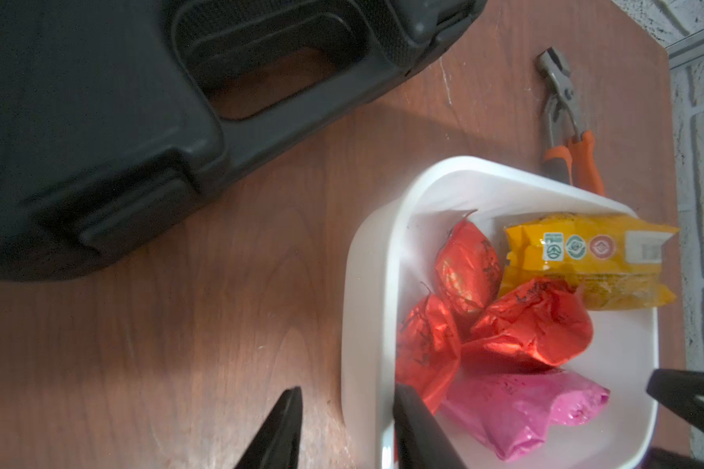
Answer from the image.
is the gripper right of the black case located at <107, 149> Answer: yep
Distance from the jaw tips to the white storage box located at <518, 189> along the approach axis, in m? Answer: Roughly 0.074 m ahead of the tips.
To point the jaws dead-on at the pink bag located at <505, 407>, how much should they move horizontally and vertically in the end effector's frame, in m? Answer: The sideways and vertical offset from the gripper's axis to the pink bag located at <505, 407> is 0.080 m right and 0.045 m down.
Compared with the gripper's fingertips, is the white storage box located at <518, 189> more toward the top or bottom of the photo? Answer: The white storage box located at <518, 189> is nearer the top of the photo than the gripper's fingertips.
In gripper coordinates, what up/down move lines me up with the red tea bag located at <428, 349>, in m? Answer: Move the gripper 0.030 m down.
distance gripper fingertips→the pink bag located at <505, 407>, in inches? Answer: 3.8 in in a straight line.
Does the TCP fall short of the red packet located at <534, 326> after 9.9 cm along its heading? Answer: nope
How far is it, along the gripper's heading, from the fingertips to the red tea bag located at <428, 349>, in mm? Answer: 46 mm forward.
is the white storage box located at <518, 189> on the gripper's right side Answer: yep
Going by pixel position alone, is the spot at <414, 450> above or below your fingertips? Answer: In the camera image, the spot at <414, 450> is below the fingertips.
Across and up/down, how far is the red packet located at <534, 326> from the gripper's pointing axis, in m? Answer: Move the gripper 0.110 m right and 0.025 m down.
